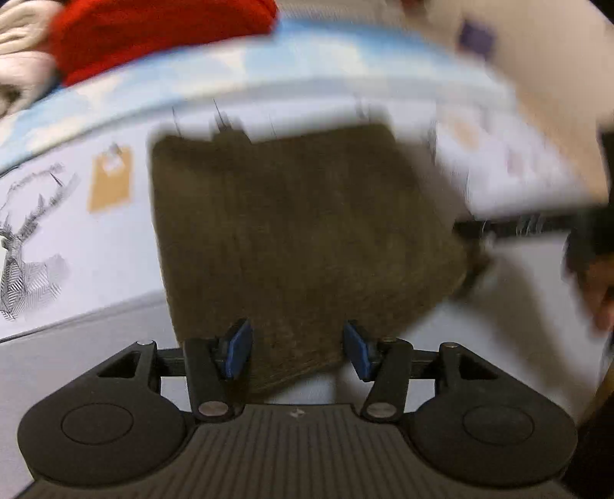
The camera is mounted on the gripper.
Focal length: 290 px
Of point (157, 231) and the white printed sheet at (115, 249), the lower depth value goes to point (157, 231).
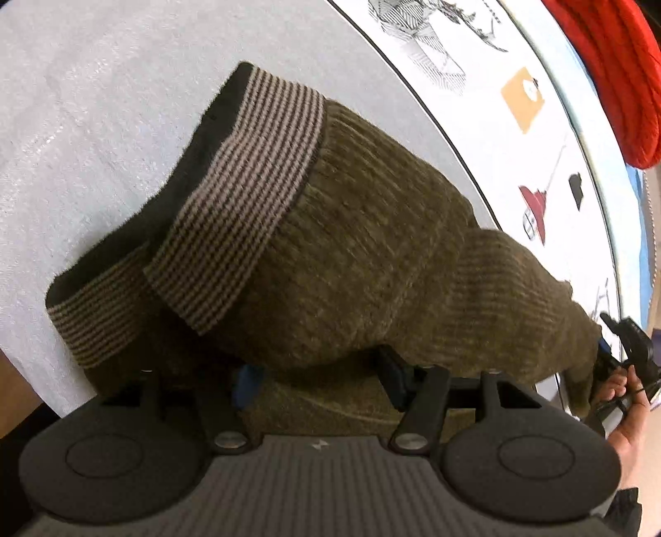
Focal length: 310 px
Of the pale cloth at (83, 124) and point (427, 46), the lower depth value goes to the pale cloth at (83, 124).
